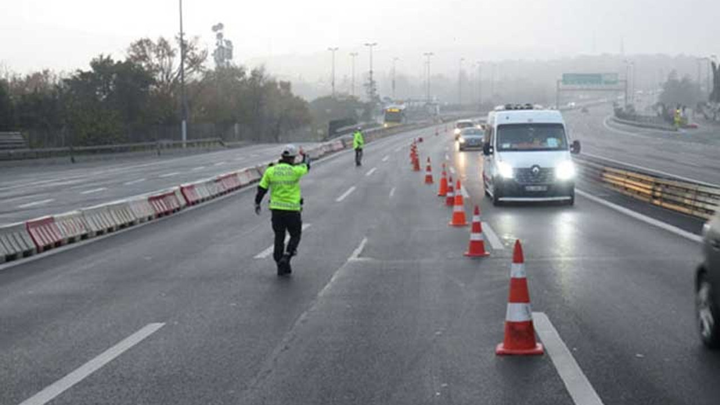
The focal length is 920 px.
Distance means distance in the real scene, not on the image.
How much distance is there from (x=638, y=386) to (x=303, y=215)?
1529 cm

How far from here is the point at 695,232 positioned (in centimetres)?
1672

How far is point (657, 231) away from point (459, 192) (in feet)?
13.2

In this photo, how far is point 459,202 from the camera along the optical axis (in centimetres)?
1855

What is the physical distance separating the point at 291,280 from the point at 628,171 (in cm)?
1620

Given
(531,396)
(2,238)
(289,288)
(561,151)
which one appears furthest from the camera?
(561,151)

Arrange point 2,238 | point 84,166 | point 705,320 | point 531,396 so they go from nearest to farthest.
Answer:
point 531,396 → point 705,320 → point 2,238 → point 84,166

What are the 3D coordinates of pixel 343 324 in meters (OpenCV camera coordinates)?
(-0.17, 1.24, 9.35)

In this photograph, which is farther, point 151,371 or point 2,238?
point 2,238

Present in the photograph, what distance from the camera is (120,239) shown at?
17578 mm

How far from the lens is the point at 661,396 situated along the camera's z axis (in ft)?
21.5

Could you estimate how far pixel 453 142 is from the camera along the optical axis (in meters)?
71.1

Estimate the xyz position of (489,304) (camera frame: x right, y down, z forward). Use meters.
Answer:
(1.44, 1.14, 10.27)

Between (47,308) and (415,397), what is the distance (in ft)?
18.3

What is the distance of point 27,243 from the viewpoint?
15.6 m

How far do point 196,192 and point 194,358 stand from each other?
18.1m

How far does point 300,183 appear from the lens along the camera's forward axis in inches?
1247

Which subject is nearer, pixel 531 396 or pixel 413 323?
pixel 531 396

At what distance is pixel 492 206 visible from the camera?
74.9 ft

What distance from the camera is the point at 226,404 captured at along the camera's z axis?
659 cm

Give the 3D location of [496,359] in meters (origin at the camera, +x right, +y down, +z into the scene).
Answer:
(1.15, 1.33, 7.77)

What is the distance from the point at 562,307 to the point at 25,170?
38938 millimetres

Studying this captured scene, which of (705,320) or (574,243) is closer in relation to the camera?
(705,320)
